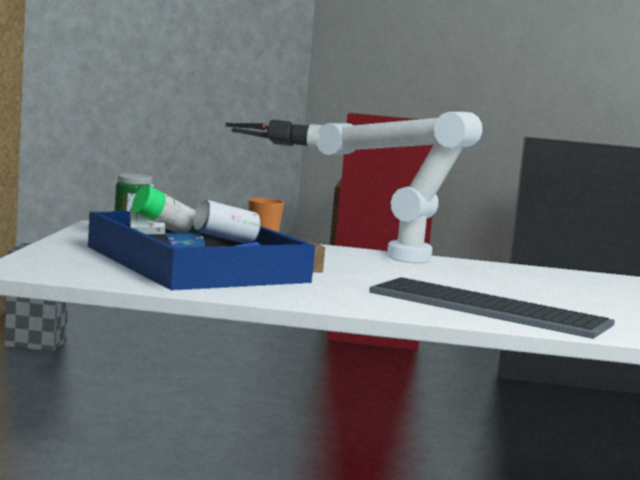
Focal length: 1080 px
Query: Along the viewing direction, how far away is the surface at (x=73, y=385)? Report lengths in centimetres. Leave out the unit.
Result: 356
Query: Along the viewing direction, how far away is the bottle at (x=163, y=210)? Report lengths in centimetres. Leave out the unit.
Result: 215
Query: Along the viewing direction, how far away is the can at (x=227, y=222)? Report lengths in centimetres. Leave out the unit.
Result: 214
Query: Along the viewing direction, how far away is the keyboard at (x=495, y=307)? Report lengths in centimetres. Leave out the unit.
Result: 194
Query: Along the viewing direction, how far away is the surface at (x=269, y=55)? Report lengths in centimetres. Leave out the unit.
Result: 571
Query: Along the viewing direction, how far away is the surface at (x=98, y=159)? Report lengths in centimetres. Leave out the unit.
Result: 523
